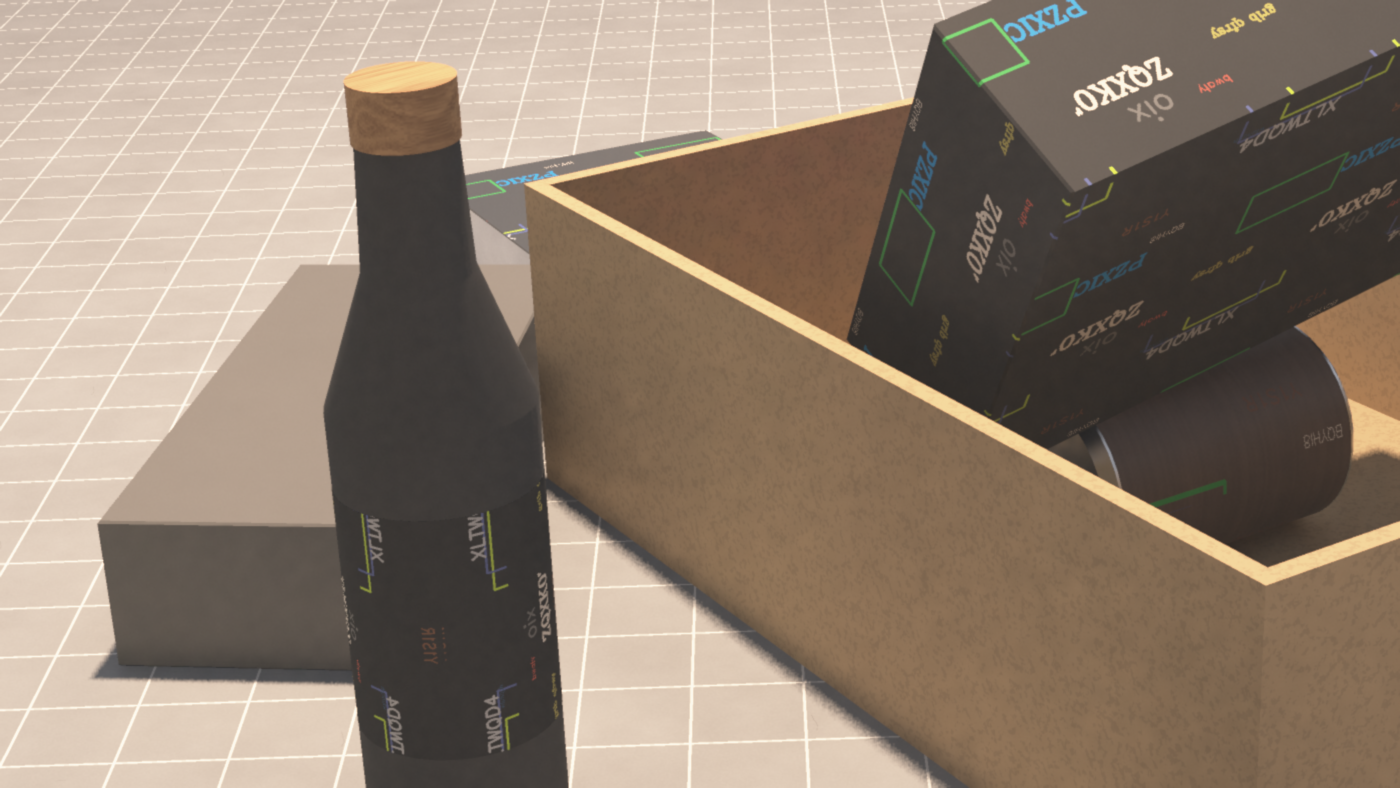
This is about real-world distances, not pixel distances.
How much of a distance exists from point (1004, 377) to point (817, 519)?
84 mm

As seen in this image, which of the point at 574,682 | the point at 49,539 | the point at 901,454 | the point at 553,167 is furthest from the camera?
the point at 553,167

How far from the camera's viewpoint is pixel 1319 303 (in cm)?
86.7

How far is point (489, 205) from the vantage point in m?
1.209

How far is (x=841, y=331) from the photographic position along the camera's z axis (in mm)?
1034

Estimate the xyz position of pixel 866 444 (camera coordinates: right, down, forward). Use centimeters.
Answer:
(5.1, 1.5, 77.3)

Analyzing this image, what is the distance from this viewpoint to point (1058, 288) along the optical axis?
0.735 meters

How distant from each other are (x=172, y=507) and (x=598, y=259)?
6.81 inches

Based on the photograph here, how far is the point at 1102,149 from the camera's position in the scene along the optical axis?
0.700 meters

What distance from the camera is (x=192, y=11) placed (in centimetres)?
171.2

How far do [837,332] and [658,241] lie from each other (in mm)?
98

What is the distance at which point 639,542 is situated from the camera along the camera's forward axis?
0.931m

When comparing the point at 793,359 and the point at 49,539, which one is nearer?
the point at 793,359

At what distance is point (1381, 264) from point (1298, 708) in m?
0.271

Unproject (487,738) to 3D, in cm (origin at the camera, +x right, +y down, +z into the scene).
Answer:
(-6.0, 9.7, 71.9)

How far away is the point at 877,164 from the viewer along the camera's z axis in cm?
101.7

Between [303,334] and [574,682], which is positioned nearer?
[574,682]
